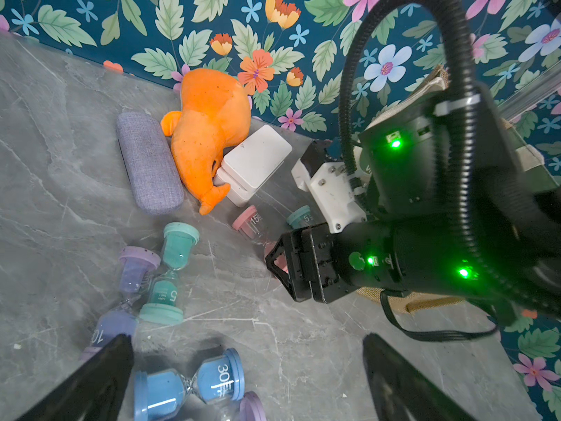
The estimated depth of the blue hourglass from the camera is 0.23 m.
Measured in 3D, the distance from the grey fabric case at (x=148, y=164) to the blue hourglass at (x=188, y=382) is 0.24 m.
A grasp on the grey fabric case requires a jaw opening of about 0.06 m.
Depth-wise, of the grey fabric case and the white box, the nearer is the grey fabric case.
